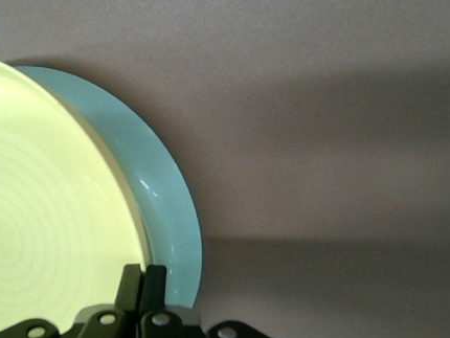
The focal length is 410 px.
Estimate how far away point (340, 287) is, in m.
0.178
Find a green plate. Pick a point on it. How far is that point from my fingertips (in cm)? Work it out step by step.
Where the fingertips would meet: at (147, 291), depth ≈ 16.4 cm
Green plate: at (162, 195), depth ≈ 18.4 cm
Ahead = object depth − fingertip depth = 18.4 − 16.4 = 2.0 cm
Right of the fingertips ≈ 0.6 cm
Down from the fingertips ≈ -3.7 cm
Total distance = √(ahead² + right² + down²) = √(2.0² + 0.6² + (-3.7)²) = 4.2 cm
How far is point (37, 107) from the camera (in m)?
0.179
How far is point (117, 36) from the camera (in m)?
0.181
